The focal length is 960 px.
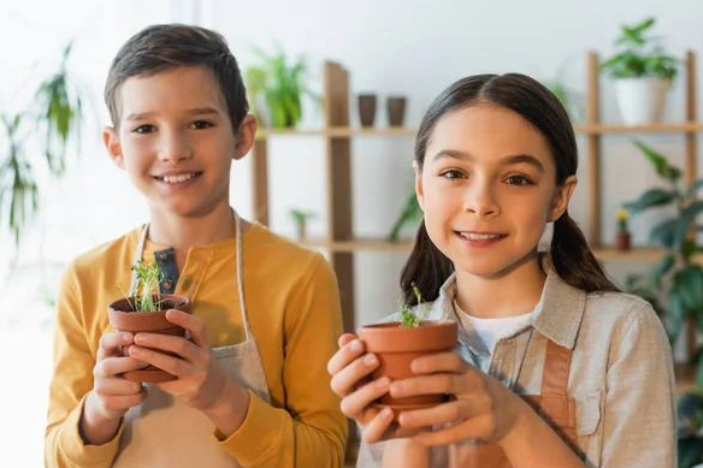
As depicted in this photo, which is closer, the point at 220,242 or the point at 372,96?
the point at 220,242

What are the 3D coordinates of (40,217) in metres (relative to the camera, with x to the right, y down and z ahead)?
(-1.11, -0.06, 3.43)

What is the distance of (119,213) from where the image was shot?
4.03 metres

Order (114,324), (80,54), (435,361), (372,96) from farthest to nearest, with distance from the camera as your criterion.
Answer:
(372,96) > (80,54) > (114,324) > (435,361)

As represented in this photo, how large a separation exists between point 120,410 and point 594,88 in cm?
309

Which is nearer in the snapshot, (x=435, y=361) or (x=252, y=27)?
(x=435, y=361)

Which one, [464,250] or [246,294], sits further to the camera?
[246,294]

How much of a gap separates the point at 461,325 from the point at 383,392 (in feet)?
1.39

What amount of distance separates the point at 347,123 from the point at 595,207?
3.98 feet

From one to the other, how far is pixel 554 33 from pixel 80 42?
2174 mm

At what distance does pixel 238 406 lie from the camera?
1.56 metres

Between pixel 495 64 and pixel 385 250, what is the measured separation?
1043mm

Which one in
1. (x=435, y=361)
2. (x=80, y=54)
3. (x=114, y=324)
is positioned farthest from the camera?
(x=80, y=54)

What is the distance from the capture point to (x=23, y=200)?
312 cm

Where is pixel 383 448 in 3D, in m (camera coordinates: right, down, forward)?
(0.05, 0.34, 1.53)

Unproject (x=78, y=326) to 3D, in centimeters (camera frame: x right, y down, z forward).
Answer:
(-50, 17, 176)

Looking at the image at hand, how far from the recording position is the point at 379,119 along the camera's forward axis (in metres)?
4.82

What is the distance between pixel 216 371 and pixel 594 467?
594mm

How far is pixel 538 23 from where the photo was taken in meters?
4.54

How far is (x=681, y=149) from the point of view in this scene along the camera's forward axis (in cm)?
441

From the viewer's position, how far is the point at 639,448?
1417 mm

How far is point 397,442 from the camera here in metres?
1.45

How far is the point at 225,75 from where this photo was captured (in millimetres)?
1788
